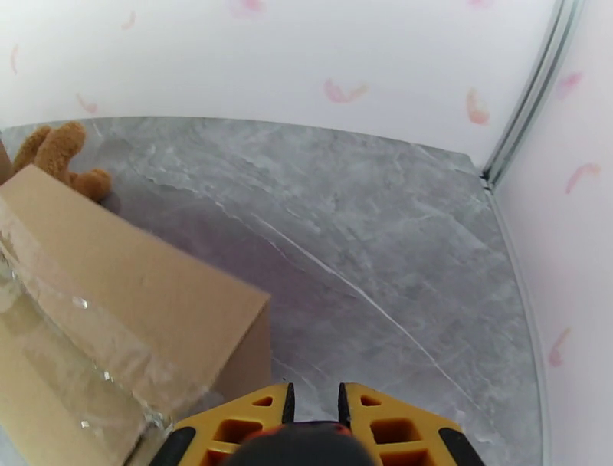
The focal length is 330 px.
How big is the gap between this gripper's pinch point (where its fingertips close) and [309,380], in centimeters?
20.0

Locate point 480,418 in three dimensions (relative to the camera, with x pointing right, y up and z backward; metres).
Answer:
(0.170, -0.190, -0.253)

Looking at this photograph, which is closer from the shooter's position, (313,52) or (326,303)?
(326,303)

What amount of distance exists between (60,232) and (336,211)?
1.043ft

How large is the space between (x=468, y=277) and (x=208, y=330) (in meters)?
0.34

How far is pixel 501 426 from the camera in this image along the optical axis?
0.25 meters

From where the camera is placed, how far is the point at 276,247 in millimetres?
359

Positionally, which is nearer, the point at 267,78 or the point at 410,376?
the point at 410,376

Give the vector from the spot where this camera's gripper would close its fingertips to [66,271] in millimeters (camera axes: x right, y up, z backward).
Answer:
(-123, 30, -31)

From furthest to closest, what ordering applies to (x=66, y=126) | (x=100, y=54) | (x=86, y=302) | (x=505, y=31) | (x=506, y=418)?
1. (x=100, y=54)
2. (x=505, y=31)
3. (x=66, y=126)
4. (x=506, y=418)
5. (x=86, y=302)

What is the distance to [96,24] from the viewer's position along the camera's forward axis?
0.34 metres

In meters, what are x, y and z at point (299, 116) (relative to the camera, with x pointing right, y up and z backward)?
(-0.024, 0.188, -0.502)

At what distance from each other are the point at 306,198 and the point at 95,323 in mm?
322

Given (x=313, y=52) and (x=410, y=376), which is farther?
(x=313, y=52)

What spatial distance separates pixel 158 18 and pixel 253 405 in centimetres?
51.8

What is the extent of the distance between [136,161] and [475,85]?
0.54m

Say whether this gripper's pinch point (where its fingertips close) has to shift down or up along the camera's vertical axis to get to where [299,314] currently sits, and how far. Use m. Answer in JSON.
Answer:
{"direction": "down", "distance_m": 0.031}

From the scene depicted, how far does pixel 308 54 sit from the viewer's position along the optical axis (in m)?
0.42

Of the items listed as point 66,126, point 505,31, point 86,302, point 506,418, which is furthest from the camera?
point 505,31

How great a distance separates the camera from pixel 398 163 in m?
0.48

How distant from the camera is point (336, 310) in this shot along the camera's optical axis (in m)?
0.32

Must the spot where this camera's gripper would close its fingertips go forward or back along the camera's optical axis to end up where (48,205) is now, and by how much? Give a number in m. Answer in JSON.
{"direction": "forward", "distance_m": 0.054}

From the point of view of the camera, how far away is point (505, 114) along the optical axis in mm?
460

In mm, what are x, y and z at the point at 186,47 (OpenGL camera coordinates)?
(-196, 283, -405)

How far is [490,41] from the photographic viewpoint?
14.35 inches

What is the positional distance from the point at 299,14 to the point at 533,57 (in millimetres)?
377

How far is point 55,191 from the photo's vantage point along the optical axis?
0.15 metres
